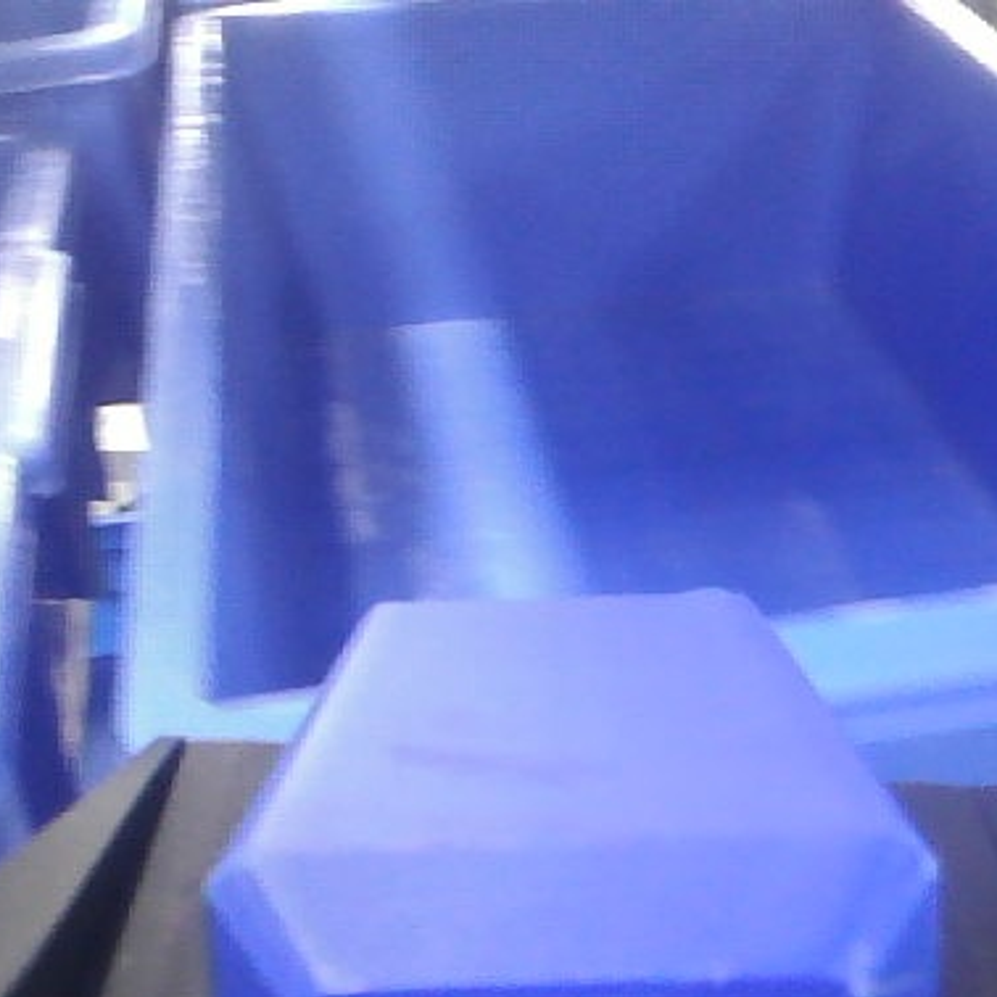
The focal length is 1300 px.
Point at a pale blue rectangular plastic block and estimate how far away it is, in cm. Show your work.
Location: (576, 903)
Edges: (214, 929), (935, 929)
Apparent size = 935 - 214 = 721 px
Actual size ≈ 4.0 cm
Distance = focal length · actual size / apparent size = 1300 · 4.0 / 721 = 7.2 cm
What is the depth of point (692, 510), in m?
0.588
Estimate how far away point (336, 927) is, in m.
0.070
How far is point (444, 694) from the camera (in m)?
0.097
